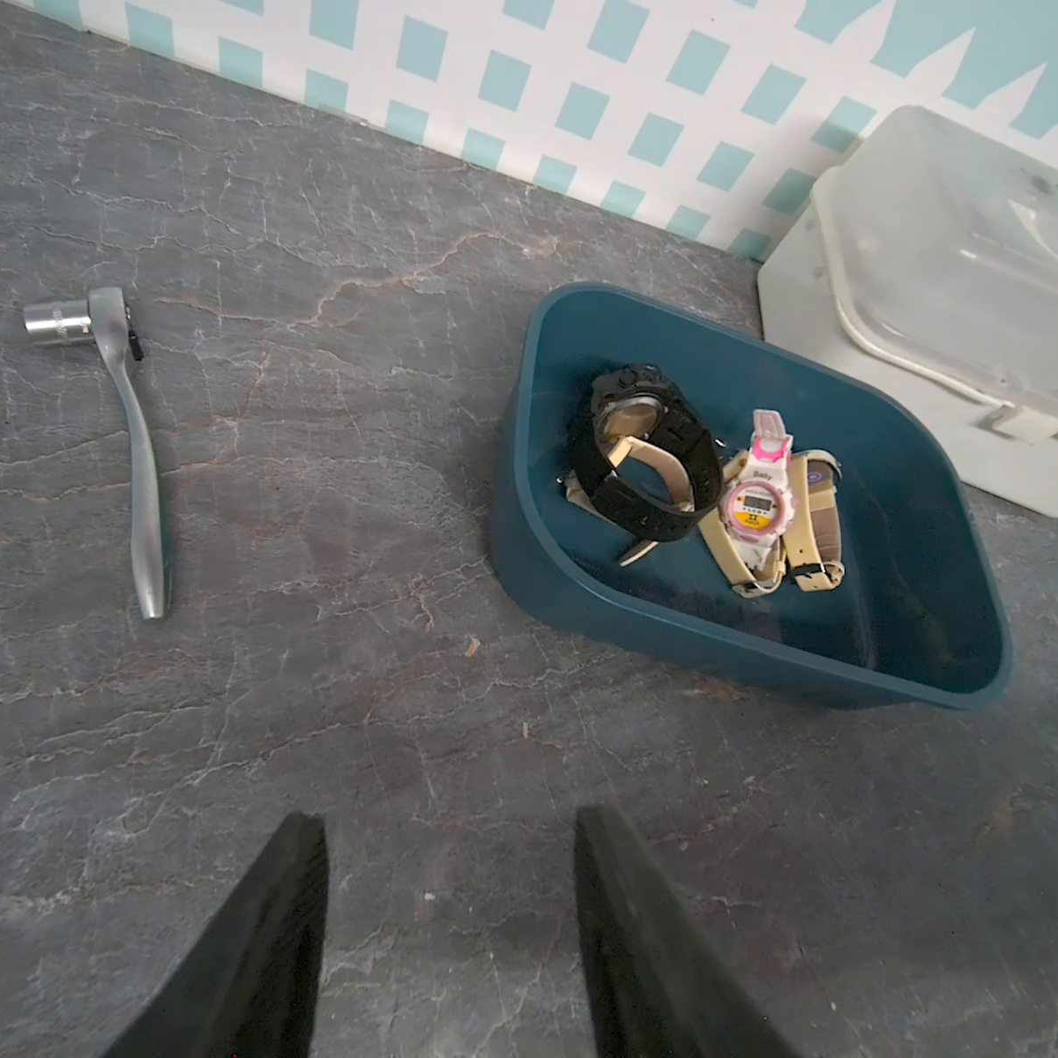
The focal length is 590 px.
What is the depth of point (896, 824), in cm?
28.6
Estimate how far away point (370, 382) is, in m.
0.315
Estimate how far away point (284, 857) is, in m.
0.081
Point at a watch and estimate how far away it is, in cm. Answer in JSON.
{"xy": [637, 420], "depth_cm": 31.3}
